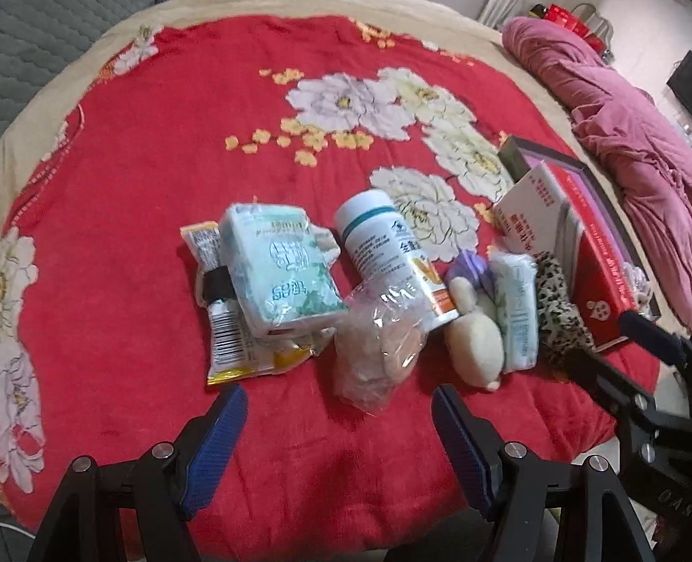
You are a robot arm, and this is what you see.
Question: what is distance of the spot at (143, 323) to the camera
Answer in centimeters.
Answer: Maybe 16.8 centimeters.

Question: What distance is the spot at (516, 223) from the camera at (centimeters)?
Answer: Its depth is about 27.0 centimeters.

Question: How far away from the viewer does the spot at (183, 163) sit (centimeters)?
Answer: Approximately 24.1 centimeters.

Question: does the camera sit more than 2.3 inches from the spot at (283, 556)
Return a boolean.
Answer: True

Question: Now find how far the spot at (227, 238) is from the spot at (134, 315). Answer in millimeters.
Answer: About 89 millimeters apart.

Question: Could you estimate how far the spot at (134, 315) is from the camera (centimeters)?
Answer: 16.9 centimeters.

